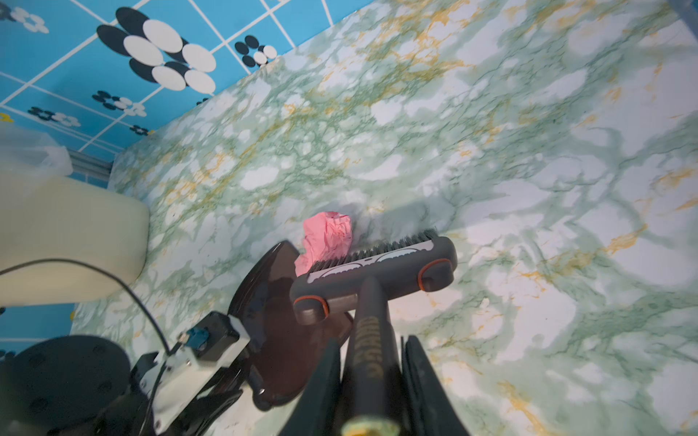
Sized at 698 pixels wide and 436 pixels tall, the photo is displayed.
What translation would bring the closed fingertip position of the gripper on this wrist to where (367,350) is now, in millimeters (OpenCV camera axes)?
(1, -8, -14)

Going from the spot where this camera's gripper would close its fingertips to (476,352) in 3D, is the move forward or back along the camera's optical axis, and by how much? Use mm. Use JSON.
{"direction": "forward", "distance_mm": 142}

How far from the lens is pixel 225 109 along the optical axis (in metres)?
0.522

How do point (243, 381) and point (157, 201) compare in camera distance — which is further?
point (157, 201)

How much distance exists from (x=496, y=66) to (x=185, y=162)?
1.986 ft

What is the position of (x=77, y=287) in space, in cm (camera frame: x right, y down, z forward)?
(-51.0, 12.5, 42.9)

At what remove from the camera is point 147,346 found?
426 mm

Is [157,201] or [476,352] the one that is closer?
[476,352]

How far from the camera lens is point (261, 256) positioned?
376mm

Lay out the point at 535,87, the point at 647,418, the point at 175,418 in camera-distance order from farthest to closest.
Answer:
the point at 535,87, the point at 175,418, the point at 647,418

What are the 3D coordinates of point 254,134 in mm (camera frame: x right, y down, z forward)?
(-214, -137, 461)

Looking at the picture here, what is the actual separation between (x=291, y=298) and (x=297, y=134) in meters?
0.315

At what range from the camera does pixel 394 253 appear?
0.540 feet

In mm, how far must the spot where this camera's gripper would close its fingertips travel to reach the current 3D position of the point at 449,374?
194

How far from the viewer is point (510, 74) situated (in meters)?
0.291

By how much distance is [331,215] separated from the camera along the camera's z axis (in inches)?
11.94

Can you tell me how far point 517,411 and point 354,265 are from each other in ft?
0.645

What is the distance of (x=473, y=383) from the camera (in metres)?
0.231

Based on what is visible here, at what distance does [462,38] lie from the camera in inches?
13.05

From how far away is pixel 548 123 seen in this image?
0.263m

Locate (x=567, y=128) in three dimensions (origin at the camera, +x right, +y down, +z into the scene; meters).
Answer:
(0.207, -0.081, 0.255)

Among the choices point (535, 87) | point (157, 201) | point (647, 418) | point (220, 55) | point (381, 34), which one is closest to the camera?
point (647, 418)

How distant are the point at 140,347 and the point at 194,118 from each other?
44.8 cm

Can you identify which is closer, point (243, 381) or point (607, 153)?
point (607, 153)

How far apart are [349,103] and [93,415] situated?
15.25 inches

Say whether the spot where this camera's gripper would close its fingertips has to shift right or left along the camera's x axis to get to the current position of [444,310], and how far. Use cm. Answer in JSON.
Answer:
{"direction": "right", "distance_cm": 8.1}

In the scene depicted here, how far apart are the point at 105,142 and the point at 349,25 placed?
706 mm
